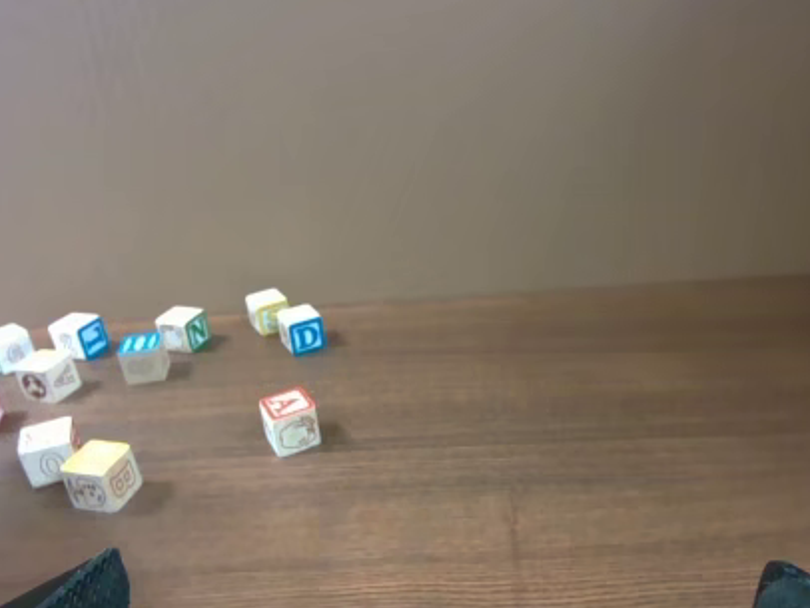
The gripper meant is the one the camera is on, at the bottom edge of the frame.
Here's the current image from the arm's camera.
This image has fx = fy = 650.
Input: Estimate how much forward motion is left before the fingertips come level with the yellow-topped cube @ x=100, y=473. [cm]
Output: 23.7
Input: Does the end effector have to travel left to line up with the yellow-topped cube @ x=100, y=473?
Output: Yes.
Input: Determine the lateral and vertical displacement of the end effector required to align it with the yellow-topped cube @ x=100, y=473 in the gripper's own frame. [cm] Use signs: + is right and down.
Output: -19.8, 14.6
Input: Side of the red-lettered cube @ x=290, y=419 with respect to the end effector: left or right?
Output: left
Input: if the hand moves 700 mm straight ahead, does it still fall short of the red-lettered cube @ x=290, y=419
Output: No.
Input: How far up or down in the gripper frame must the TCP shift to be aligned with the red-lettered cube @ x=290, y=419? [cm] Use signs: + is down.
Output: 14.1
